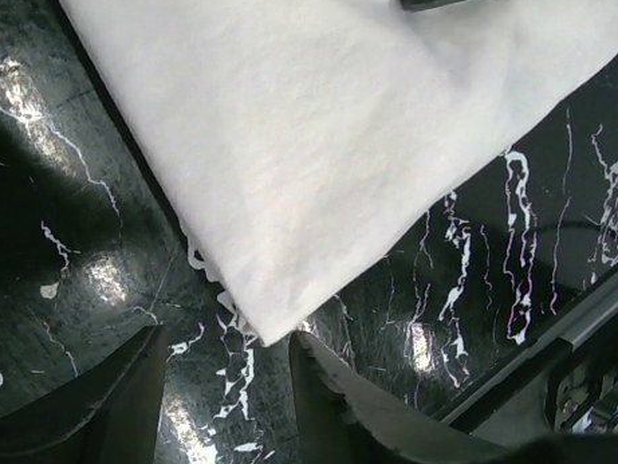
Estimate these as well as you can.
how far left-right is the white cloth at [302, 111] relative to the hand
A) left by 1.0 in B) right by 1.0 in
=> B)
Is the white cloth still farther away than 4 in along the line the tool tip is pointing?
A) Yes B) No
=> B)
